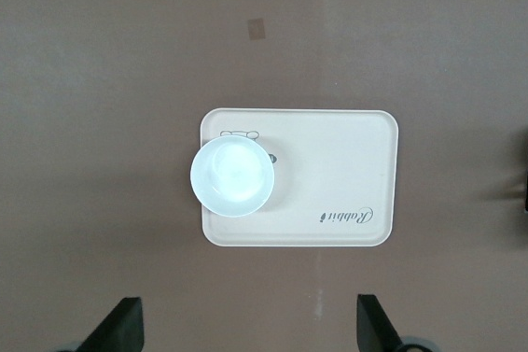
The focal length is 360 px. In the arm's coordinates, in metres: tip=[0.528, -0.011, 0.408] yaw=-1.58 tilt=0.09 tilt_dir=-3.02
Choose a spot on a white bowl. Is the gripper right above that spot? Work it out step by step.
White bowl: at (233, 175)
Spot straight below the gripper: (264, 162)
Error right in the image ≈ -0.048 m
Error up in the image ≈ -0.020 m
Image right, in the arm's axes = (cos(yaw), sin(yaw)) = (cos(-1.58), sin(-1.58)) = (-0.009, -1.000)
Image up, in the arm's axes = (-sin(yaw), cos(yaw)) = (1.000, -0.009)
Move = error right * image right + error up * image up = -0.048 * (-0.009, -1.000) + (-0.020) * (1.000, -0.009) = (-0.020, 0.048) m
New position = tip + move = (0.528, -0.011) + (-0.020, 0.048) = (0.508, 0.037) m
Distance to move = sqrt((-0.020)^2 + 0.048^2) = 0.052 m
Lined up (within 0.02 m)? 0.052 >= 0.02, so no
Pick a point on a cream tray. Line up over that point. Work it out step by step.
Cream tray: at (336, 171)
Spot straight below the gripper: (264, 162)
Error right in the image ≈ 0.112 m
Error up in the image ≈ -0.022 m
Image right, in the arm's axes = (cos(yaw), sin(yaw)) = (cos(-1.58), sin(-1.58)) = (-0.009, -1.000)
Image up, in the arm's axes = (-sin(yaw), cos(yaw)) = (1.000, -0.009)
Move = error right * image right + error up * image up = 0.112 * (-0.009, -1.000) + (-0.022) * (1.000, -0.009) = (-0.023, -0.112) m
New position = tip + move = (0.528, -0.011) + (-0.023, -0.112) = (0.505, -0.123) m
Distance to move = sqrt((-0.023)^2 + (-0.112)^2) = 0.114 m
Lined up before moving (within 0.02 m)? 0.114 >= 0.02, so no
